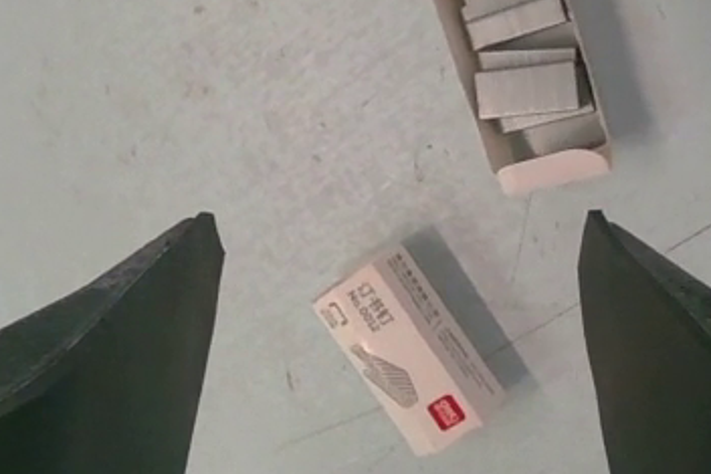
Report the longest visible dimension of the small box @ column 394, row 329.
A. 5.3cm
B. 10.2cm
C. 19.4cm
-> A.
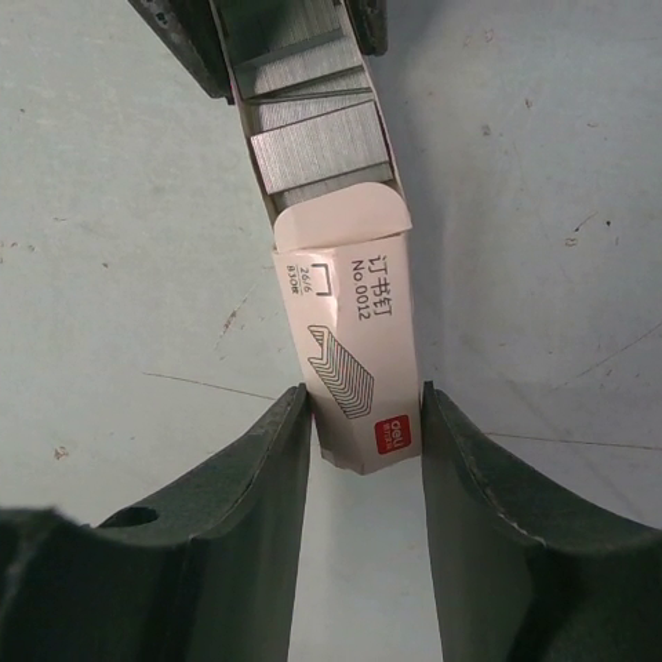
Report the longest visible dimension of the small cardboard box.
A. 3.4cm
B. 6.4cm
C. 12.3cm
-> B.
